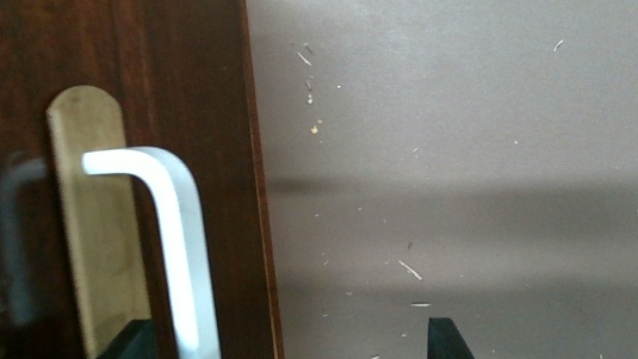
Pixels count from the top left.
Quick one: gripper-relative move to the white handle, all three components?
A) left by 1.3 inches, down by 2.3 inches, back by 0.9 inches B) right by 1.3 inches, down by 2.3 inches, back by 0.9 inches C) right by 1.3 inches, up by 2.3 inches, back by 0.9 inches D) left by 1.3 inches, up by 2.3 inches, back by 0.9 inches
D) left by 1.3 inches, up by 2.3 inches, back by 0.9 inches
